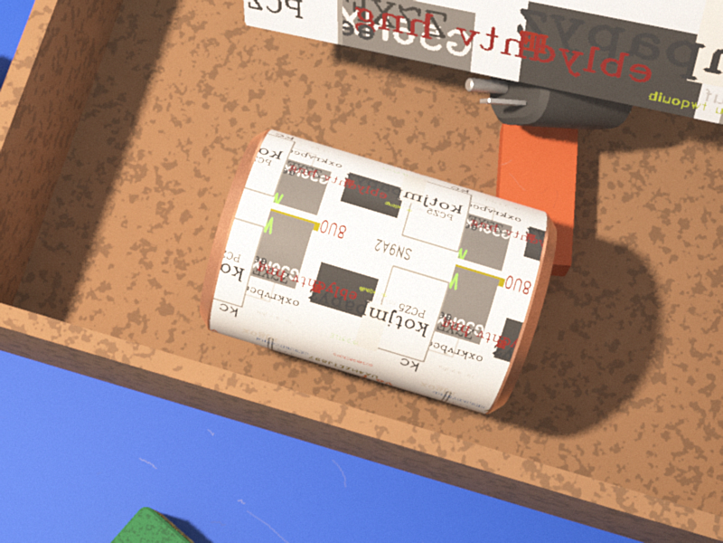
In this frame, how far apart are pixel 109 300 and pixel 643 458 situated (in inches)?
8.36

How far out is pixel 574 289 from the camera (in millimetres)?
541

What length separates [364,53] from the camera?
565mm

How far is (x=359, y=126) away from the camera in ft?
1.83

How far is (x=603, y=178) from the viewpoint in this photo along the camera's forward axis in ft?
1.81

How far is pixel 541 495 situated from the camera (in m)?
0.47

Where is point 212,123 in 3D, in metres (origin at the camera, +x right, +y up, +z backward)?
(-0.059, 0.059, -0.558)

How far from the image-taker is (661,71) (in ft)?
1.52

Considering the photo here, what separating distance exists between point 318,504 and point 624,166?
0.18m

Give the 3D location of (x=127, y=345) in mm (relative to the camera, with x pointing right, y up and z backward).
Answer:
(-77, -24, -463)

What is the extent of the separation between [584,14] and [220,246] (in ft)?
0.46

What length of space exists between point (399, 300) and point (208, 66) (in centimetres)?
15.9

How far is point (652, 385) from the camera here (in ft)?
1.75

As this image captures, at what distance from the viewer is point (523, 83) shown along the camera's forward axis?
0.50m

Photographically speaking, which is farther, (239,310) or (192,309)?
(192,309)

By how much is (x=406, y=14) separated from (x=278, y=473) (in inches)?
7.00

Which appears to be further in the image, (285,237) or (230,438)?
(230,438)

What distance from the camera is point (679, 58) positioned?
45.7 cm

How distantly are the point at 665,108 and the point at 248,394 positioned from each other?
171 mm

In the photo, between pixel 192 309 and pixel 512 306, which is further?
pixel 192 309

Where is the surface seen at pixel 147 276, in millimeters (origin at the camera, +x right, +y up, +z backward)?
(-83, -2, -543)
